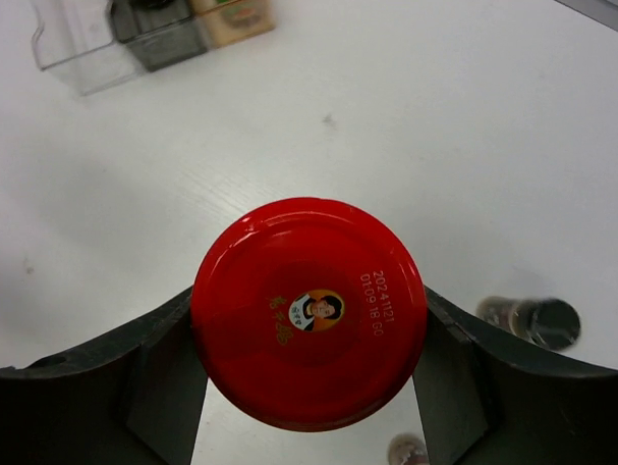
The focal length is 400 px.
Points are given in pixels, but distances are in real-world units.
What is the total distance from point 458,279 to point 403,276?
33.1 centimetres

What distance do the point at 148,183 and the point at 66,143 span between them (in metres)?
0.105

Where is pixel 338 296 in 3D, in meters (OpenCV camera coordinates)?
(0.008, 0.017, 0.107)

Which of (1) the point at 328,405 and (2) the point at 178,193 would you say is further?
(2) the point at 178,193

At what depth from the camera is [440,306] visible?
110 mm

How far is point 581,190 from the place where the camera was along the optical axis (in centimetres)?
42.0

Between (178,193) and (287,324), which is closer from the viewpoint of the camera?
(287,324)

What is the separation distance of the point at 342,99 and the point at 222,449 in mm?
381

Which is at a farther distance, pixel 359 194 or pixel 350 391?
pixel 359 194

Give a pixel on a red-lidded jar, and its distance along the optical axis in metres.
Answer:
(309,314), 0.107 metres

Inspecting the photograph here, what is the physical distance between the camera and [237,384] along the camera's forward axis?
0.358 ft

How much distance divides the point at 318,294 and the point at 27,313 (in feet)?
1.409

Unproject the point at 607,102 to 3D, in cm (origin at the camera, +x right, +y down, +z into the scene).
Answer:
(32.7, -14.2, 43.3)

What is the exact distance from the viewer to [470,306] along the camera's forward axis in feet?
1.333

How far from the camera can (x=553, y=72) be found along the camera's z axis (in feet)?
1.438

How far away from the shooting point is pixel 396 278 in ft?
0.349

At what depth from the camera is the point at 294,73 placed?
1.453 feet

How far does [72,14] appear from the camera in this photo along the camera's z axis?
1.500 feet
